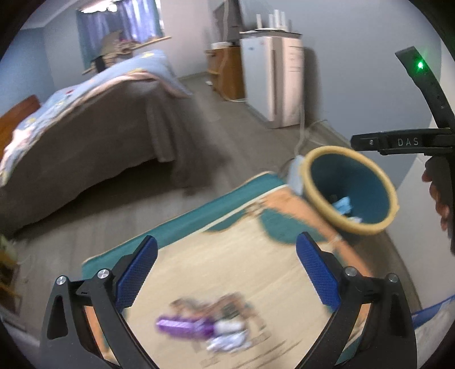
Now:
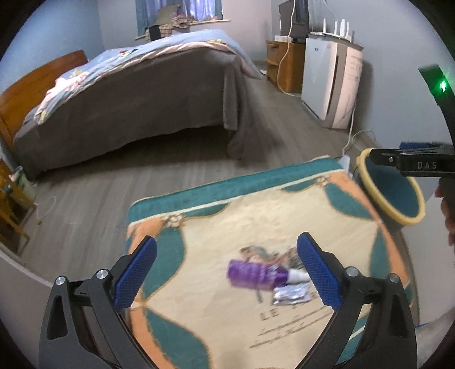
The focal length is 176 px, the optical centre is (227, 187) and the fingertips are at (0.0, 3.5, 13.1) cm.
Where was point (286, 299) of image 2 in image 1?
[220, 350]
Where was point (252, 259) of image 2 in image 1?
[182, 312]
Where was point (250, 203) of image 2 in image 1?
[174, 254]
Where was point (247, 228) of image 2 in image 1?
[173, 281]
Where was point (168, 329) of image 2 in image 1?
out of view
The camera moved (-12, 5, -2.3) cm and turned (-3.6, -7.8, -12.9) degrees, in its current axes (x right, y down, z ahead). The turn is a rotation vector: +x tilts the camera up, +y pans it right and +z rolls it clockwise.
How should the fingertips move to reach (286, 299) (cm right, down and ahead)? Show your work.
In image 1: (220, 350)
Lens distortion: too large to triangulate
Depth ≈ 20.8 cm
Right of the camera ≈ 8.5 cm
Down from the camera ≈ 16.5 cm
Offset = (right, down, depth) - fingertips = (8.5, 16.5, 20.8) - (0.0, 3.5, 13.1) = (8.5, 13.0, 7.7) cm
Would closing now pinch that exact spot? no
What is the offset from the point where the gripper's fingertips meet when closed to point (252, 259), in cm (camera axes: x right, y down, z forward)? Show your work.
In image 1: (182, 312)
Lens distortion: too large to triangulate
Depth ≈ 26.5 cm
Right of the camera ≈ 4.0 cm
Down from the camera ≈ 11.6 cm
Offset = (right, down, depth) - fingertips = (4.0, 11.6, 26.5) - (0.0, 3.5, 13.1) = (4.0, 8.1, 13.4) cm
Would closing now pinch that exact spot? no
